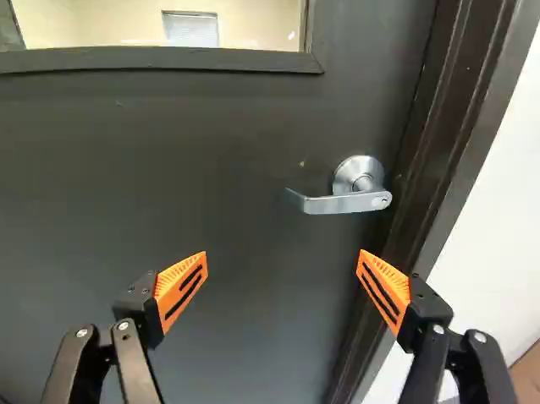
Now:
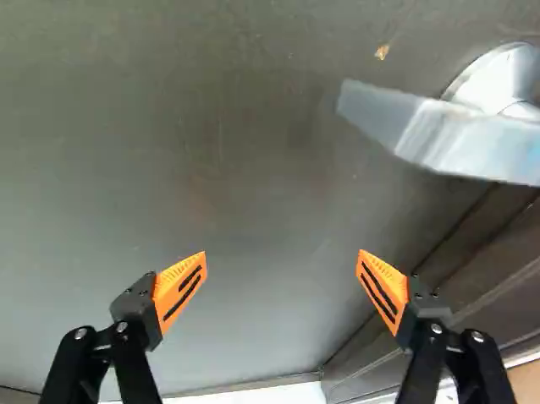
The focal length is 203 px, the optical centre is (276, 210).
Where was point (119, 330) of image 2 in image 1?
on the gripper
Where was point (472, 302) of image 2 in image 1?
hidden
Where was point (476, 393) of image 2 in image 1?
on the gripper
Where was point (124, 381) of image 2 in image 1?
on the gripper
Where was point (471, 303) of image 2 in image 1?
hidden
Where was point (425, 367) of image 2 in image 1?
on the gripper
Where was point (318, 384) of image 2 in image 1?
out of view
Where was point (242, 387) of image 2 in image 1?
out of view
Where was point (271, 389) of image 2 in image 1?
out of view
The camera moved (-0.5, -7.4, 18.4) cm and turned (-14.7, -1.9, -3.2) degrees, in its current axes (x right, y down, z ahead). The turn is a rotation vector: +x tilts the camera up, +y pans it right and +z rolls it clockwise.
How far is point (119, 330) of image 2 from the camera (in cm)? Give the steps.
In image 1: it moves with the camera, so can't triangulate
Depth ≈ 10.1 cm
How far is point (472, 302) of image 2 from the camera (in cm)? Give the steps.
In image 1: hidden, so can't triangulate
Depth ≈ 21.7 cm
